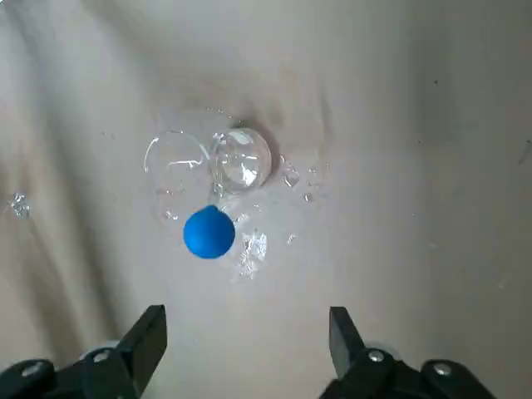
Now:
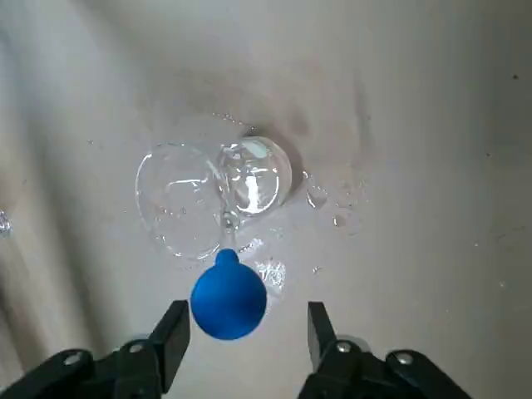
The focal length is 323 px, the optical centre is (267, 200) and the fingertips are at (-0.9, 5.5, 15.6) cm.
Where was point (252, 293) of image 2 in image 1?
[225, 229]
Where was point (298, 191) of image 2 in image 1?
[276, 173]
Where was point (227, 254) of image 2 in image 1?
[210, 206]
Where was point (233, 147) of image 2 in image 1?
[222, 136]
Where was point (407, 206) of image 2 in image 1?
[361, 184]
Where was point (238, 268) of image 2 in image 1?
[216, 213]
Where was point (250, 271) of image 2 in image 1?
[224, 213]
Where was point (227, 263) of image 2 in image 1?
[209, 210]
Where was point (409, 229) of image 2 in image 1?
[363, 202]
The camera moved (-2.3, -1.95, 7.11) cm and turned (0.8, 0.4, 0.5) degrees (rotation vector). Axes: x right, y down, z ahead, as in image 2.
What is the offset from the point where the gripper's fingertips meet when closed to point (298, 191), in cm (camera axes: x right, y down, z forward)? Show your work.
Same point in image 1: (276, 173)
Lens distortion: small
With the camera's turn undone = (276, 173) rotated by (-0.8, -0.4, -0.5) degrees = (274, 177)
Disparity in x = 274 - 298 = -24 px
Pixels from centre = 274 - 267 = 7 px
Depth = (focal length * move right - pixels from centre * move ahead) / disparity = (323 * (-2.3) - 7 * 7.11) / (-24) = (-742.9 - 49.77) / (-24) = -792.67 / (-24) = 33.0 cm
Right of the camera = (x - centre x) * depth / focal length = (298 - 267) * 33.0 / 323 = 3.2 cm
Down from the camera = (y - centre y) * depth / focal length = (191 - 200) * 33.0 / 323 = -0.9 cm
Offset = (right, down, depth) - fingertips = (3.2, -0.9, 33.0) - (-0.9, 5.5, 15.6) = (4.1, -6.4, 17.4) cm
If I closed now, would that point be between the fingertips? no
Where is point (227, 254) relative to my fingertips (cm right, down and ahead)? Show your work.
Same point in image 1: (210, 206)
Lens distortion: small
With the camera's turn undone = (210, 206) rotated by (-0.8, -0.4, -0.5) degrees = (208, 211)
Disparity in y = 211 - 254 = -43 px
Pixels from centre = 211 - 200 = 11 px
Depth = (focal length * move down - pixels from centre * move ahead) / disparity = (323 * (-1.95) - 11 * 7.11) / (-43) = (-629.85 - 78.21) / (-43) = -708.06 / (-43) = 16.5 cm
Right of the camera = (x - centre x) * depth / focal length = (227 - 267) * 16.5 / 323 = -2.0 cm
Down from the camera = (y - centre y) * depth / focal length = (254 - 200) * 16.5 / 323 = 2.8 cm
Offset = (right, down, depth) - fingertips = (-2.0, 2.8, 16.5) - (-0.9, 5.5, 15.6) = (-1.1, -2.7, 0.9) cm
If I closed now, would that point be between the fingertips? no
